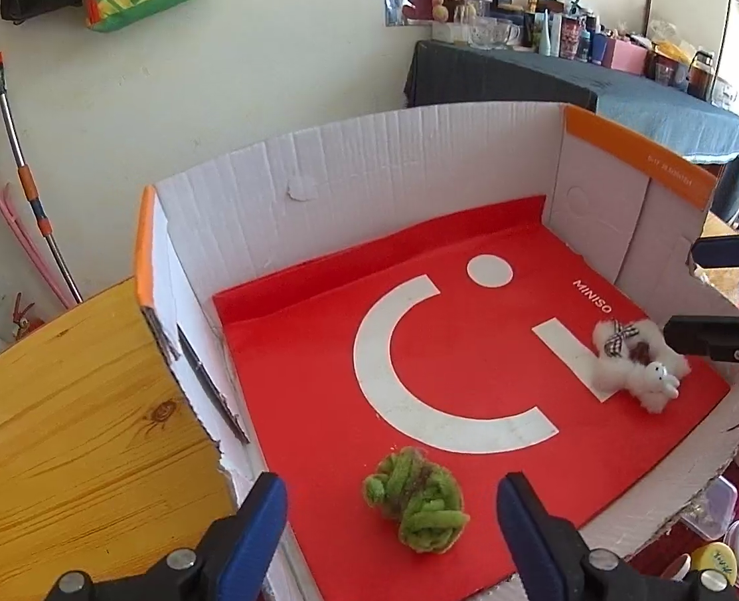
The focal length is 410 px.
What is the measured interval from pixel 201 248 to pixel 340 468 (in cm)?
13.9

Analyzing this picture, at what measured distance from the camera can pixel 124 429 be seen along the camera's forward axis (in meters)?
0.208

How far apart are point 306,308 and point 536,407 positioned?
0.150 meters

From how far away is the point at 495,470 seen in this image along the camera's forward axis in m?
0.169

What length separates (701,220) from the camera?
180mm

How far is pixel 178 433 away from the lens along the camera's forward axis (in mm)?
204

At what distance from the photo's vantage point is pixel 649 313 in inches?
9.40

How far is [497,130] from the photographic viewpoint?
0.252 meters

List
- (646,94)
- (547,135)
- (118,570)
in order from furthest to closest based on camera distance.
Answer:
(646,94)
(547,135)
(118,570)

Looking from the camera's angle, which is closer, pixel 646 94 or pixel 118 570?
pixel 118 570

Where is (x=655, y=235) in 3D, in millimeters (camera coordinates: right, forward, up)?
(185, 220, 52)

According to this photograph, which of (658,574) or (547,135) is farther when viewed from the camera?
(547,135)

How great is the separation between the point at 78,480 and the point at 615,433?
12.14 inches

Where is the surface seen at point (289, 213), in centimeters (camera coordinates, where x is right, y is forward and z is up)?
(-4.6, 23.1, 5.2)

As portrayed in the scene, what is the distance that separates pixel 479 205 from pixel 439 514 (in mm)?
219

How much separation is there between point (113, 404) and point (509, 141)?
0.318 m

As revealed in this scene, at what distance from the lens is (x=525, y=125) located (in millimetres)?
254

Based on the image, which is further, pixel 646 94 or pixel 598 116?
pixel 646 94

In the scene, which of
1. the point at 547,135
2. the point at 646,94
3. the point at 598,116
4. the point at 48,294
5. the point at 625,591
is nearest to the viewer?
the point at 625,591

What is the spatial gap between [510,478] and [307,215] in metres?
0.187

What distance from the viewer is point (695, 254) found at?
17.4cm

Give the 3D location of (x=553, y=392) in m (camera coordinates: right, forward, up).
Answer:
(0.099, 0.199, -0.047)

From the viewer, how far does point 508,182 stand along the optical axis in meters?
0.280
